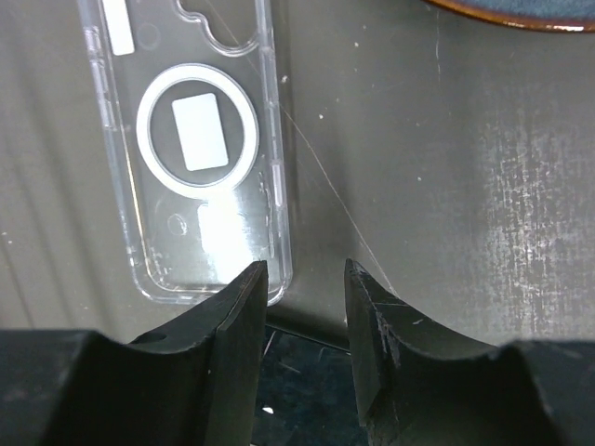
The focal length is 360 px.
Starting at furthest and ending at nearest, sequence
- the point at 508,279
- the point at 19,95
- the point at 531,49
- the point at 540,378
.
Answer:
the point at 19,95 → the point at 508,279 → the point at 531,49 → the point at 540,378

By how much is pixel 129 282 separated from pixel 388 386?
0.155 m

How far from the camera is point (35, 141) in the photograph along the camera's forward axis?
173 millimetres

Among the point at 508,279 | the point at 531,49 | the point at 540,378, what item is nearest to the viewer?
the point at 540,378

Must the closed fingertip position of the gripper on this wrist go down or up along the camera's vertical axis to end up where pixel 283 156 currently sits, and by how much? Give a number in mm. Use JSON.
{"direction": "up", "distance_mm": 47}

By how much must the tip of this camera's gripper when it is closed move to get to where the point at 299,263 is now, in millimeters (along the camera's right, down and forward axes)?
(-2, -2, 12)

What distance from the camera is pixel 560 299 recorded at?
143 millimetres

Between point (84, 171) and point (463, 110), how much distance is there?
169 millimetres

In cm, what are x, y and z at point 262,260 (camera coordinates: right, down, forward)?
(-1.8, 1.7, 16.4)

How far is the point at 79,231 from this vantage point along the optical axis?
181 millimetres

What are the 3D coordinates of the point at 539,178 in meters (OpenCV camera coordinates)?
(0.088, -0.017, 0.134)

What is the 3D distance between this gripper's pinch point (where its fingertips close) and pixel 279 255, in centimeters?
1.8

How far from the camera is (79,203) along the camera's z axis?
177mm

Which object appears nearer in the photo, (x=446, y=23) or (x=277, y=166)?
(x=446, y=23)

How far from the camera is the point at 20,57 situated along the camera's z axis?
0.164 m

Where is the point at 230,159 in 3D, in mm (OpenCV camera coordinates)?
(-31, -28, 156)

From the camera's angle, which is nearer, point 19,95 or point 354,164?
point 354,164

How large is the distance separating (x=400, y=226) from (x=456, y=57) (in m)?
0.066

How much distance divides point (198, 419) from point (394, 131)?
11.7 cm

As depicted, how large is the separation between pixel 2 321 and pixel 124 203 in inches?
4.57

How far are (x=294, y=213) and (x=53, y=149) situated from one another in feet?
0.398

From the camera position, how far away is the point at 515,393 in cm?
3.2

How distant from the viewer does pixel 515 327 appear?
0.149 m

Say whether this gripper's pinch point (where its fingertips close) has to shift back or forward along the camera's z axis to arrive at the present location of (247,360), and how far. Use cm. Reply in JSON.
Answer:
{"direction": "back", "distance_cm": 4.9}

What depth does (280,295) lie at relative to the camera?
167mm

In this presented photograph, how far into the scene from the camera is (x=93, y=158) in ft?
0.556

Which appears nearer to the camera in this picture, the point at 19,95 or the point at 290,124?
the point at 290,124
